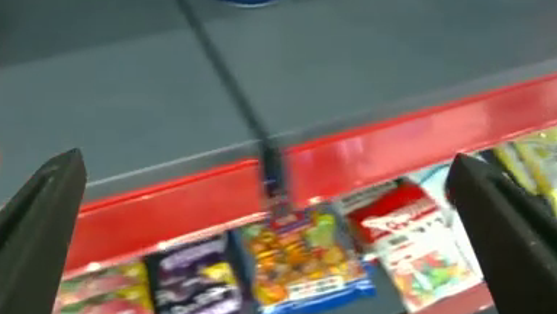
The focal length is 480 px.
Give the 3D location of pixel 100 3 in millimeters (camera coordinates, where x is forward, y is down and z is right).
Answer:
(386, -125, -146)

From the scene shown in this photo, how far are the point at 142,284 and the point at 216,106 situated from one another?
0.397 metres

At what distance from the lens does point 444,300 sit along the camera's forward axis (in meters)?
0.674

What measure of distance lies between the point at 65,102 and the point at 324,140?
0.167 meters

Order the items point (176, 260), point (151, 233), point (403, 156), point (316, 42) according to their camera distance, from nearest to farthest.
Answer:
point (151, 233), point (403, 156), point (316, 42), point (176, 260)

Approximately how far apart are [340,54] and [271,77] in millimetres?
55

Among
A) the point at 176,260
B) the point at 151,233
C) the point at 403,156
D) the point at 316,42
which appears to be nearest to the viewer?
the point at 151,233

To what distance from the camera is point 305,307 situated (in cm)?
62.2

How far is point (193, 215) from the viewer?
0.889 feet

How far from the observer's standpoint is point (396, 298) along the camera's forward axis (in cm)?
66.5

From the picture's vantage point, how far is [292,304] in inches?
24.30

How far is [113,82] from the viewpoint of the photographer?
12.46 inches

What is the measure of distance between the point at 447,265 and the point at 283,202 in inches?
18.99

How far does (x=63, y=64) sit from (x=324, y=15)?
19.9 centimetres

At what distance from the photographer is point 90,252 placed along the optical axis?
253 millimetres

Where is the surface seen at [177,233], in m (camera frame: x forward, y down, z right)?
(0.272, 0.045, -0.059)

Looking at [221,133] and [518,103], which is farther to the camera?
[518,103]

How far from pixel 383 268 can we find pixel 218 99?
46.9 centimetres

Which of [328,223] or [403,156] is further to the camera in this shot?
[328,223]

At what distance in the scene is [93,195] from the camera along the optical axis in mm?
249

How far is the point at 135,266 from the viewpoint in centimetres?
63.8

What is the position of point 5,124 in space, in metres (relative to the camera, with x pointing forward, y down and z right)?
(0.283, -0.021, -0.170)

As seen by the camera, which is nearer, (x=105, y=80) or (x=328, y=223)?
(x=105, y=80)
